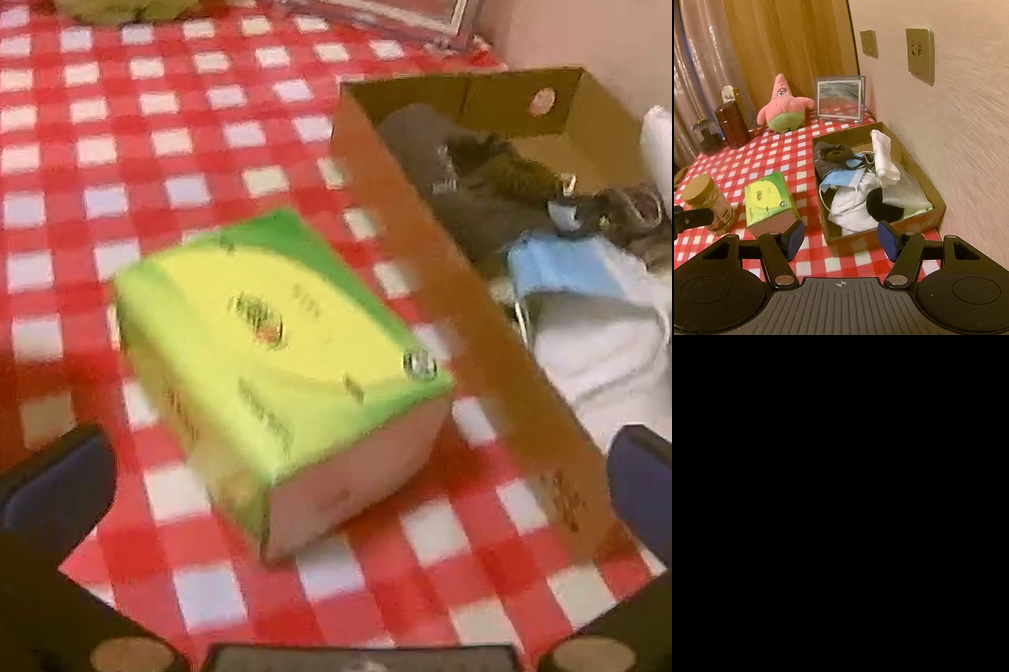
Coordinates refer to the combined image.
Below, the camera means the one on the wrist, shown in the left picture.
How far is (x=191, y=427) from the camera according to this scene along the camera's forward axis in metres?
0.334

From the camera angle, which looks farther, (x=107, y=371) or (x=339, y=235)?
(x=339, y=235)

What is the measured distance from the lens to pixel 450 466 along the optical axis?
1.282 feet

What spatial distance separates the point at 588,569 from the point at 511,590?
0.141ft

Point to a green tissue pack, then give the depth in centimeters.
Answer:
(285,371), 31.1 centimeters

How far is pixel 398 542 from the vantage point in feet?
1.176

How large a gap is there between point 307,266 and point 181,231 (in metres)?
0.155

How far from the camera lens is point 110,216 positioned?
0.480m

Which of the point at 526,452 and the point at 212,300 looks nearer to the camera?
the point at 212,300

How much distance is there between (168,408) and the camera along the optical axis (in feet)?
1.165

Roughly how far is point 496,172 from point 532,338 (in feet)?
0.307

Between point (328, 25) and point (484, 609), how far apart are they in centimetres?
54.5

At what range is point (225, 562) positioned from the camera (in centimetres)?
34.1

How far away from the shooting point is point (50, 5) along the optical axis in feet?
2.113

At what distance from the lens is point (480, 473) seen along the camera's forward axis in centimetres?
39.1

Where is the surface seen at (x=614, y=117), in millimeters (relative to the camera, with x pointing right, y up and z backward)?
(211, 162, -554)

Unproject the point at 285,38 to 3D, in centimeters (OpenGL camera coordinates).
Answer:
(-4.6, 26.2, -66.1)

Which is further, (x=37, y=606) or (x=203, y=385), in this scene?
(x=203, y=385)
